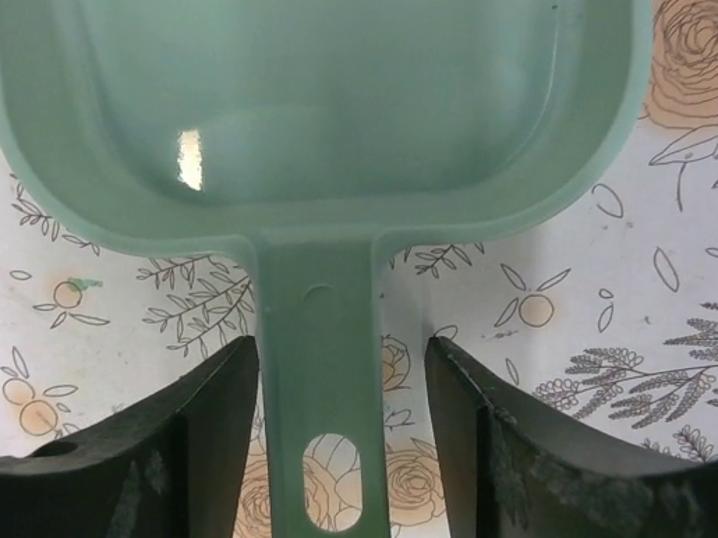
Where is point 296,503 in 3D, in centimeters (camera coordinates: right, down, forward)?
(-1.4, 5.2, 12.0)

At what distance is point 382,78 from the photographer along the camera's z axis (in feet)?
0.454

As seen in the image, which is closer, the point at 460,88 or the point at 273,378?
the point at 273,378

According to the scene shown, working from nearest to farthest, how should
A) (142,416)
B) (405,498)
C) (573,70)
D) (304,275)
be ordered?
(142,416)
(304,275)
(573,70)
(405,498)

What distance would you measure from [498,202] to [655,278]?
0.181ft

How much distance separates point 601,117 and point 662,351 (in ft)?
0.236

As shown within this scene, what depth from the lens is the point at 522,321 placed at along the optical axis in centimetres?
15.0

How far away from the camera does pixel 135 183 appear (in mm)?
144

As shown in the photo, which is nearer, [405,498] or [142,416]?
[142,416]

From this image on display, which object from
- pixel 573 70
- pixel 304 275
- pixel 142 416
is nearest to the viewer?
pixel 142 416

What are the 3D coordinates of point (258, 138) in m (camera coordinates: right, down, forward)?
(-0.026, -0.034, 0.143)

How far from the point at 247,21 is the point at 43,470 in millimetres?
115

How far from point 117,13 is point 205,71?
0.026 metres

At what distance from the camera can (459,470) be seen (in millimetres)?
109

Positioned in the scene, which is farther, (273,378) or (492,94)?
(492,94)

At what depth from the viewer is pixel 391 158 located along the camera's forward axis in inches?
5.60

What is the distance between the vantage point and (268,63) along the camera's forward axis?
0.139 meters

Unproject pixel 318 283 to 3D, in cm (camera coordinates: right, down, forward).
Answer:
(-0.8, 0.3, 11.3)

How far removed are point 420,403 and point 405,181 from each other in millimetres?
63

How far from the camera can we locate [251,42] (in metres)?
0.138

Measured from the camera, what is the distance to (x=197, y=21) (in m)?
0.137

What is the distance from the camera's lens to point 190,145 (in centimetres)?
14.4

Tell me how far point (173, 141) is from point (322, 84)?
0.042 m
